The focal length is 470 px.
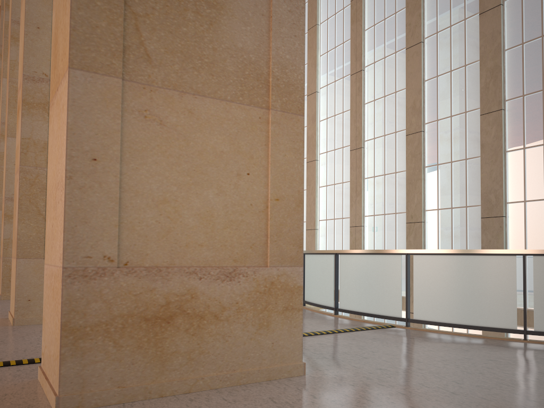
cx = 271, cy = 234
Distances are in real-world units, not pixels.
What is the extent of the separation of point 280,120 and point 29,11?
7.97 meters

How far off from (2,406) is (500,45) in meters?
16.8

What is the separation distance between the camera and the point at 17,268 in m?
10.4

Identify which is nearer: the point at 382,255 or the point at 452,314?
the point at 452,314

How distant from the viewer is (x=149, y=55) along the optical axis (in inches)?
211

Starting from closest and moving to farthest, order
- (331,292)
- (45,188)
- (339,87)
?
(45,188) < (331,292) < (339,87)

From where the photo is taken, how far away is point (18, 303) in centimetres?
1036

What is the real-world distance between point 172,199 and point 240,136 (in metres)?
1.23

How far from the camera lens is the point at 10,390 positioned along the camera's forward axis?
17.9 ft

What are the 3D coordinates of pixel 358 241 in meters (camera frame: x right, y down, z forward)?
(3.85, 0.29, 20.86)

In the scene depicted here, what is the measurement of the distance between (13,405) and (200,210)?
288cm

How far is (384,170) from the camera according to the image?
1982cm

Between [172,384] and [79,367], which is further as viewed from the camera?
[172,384]

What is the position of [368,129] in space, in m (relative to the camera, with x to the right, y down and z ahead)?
(4.28, -4.63, 20.77)

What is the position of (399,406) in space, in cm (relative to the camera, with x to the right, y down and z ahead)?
(137, 184, 504)

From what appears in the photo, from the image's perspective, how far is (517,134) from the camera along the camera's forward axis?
15.0m

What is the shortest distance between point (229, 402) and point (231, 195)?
8.00ft

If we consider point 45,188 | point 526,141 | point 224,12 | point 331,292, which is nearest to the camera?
point 224,12

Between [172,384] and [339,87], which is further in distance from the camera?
[339,87]

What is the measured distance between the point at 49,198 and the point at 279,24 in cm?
374

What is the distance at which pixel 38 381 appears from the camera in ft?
19.2

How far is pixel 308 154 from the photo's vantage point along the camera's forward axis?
79.7 ft

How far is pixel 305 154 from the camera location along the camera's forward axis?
24786mm
